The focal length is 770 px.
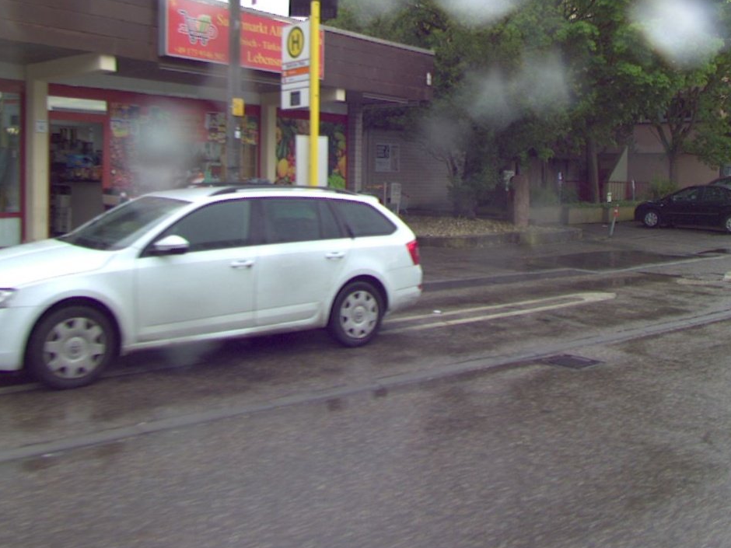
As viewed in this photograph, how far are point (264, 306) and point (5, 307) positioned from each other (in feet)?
6.77

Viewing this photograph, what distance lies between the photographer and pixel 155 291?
20.0 feet

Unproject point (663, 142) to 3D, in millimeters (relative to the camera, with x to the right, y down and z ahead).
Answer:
(14300, -6052, 36658)

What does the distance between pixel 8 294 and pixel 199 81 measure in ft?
31.4

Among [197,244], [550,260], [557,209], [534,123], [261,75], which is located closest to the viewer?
[197,244]

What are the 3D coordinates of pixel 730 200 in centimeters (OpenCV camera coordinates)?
(1130, -220, 2386)

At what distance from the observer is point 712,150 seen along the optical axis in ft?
116

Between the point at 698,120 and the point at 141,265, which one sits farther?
the point at 698,120

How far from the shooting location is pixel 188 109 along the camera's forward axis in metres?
14.6

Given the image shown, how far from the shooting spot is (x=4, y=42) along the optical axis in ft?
33.7

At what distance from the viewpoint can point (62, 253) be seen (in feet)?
19.5

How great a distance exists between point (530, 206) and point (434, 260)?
1117 centimetres

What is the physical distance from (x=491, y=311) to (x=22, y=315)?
5.50 m

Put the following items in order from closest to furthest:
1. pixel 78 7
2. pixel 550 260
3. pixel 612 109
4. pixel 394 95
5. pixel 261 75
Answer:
pixel 78 7, pixel 261 75, pixel 550 260, pixel 394 95, pixel 612 109

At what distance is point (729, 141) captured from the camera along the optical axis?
3068cm

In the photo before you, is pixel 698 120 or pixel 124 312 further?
pixel 698 120

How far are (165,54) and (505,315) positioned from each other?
637cm

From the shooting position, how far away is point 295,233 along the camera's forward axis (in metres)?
7.01

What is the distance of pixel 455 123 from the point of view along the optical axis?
700 inches

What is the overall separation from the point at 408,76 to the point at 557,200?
34.3 feet

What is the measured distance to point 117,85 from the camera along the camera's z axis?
13.4 metres

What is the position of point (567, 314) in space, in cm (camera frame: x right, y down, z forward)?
(245, 46, 947)
